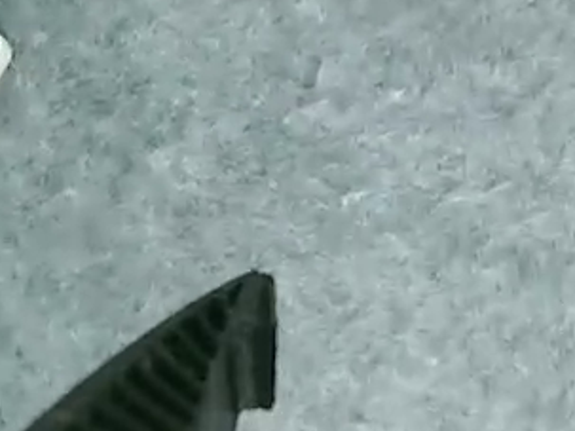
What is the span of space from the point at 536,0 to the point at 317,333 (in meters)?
0.120

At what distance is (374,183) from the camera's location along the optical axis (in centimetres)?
25.3

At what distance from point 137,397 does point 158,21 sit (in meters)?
0.165

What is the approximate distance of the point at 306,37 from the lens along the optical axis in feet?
0.816

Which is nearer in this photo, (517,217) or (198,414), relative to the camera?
(198,414)

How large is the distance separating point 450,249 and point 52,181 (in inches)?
4.57

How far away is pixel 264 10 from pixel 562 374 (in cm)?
14.2

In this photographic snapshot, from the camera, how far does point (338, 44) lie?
0.249 meters

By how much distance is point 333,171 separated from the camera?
0.252 metres

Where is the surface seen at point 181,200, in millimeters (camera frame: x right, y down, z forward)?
(-30, -4, 249)

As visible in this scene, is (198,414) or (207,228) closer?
(198,414)

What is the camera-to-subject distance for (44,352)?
0.822 ft

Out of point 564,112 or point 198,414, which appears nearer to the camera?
point 198,414

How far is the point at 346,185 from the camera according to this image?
0.828 feet

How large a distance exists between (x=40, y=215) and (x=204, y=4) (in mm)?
75

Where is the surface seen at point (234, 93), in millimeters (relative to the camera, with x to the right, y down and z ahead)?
(-15, -35, 248)

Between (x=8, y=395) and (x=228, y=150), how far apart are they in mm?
90

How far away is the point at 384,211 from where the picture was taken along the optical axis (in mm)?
254

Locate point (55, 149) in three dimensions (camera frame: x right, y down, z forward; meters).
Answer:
(-0.064, -0.019, 0.246)

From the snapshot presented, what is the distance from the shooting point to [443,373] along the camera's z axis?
0.260 m

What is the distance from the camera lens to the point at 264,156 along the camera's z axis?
25.0 centimetres
